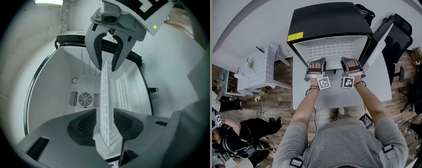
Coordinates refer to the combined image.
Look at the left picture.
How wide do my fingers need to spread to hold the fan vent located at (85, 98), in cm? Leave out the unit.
9.0

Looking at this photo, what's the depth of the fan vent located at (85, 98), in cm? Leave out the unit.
30.7

